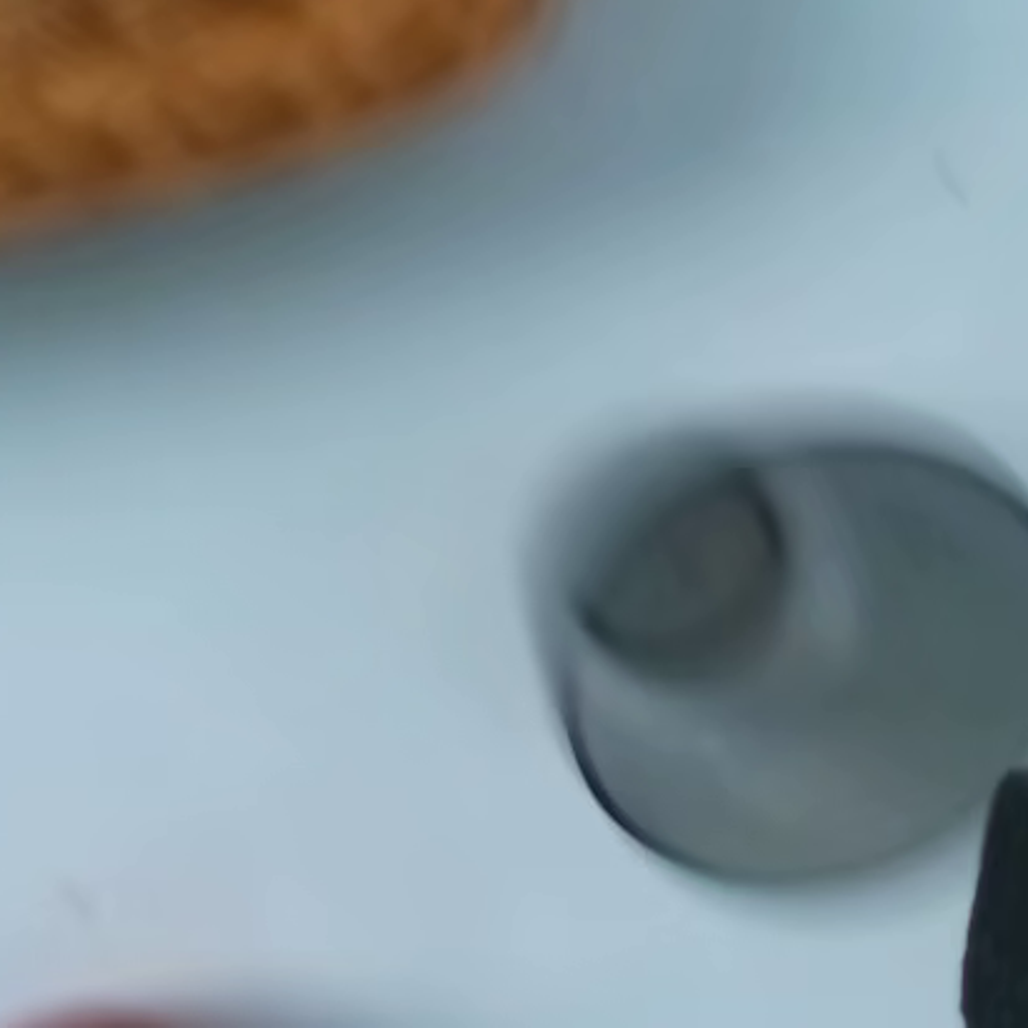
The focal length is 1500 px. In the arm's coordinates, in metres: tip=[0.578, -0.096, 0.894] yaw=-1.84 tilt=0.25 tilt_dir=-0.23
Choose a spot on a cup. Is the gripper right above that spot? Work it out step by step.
Cup: pixel (816, 656)
Spot straight below the gripper: (354, 467)
Error right in the picture ≈ 0.091 m
Error up in the picture ≈ -0.038 m
Picture right, in the arm's axes = (cos(yaw), sin(yaw)) = (cos(-1.84), sin(-1.84)) = (-0.266, -0.964)
Picture up, in the arm's axes = (-sin(yaw), cos(yaw)) = (0.964, -0.266)
Move = error right * picture right + error up * picture up = 0.091 * (-0.266, -0.964) + (-0.038) * (0.964, -0.266) = (-0.061, -0.078) m
New position = tip + move = (0.578, -0.096) + (-0.061, -0.078) = (0.517, -0.174) m
Distance to move = sqrt((-0.061)^2 + (-0.078)^2) = 0.099 m
Lined up (within 0.02 m)? 0.099 >= 0.02, so no
